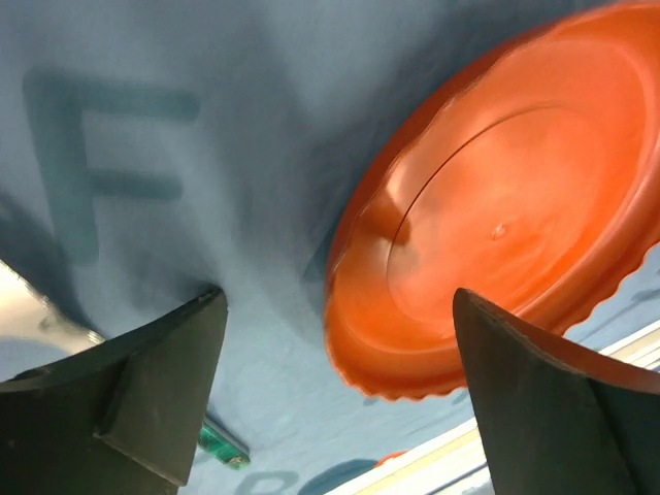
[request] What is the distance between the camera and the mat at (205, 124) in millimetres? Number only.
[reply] 106
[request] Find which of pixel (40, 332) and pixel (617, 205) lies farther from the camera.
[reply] pixel (617, 205)
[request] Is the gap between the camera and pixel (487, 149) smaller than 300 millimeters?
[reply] yes
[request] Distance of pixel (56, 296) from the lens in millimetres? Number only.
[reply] 123
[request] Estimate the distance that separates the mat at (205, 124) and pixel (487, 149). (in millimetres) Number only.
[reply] 92
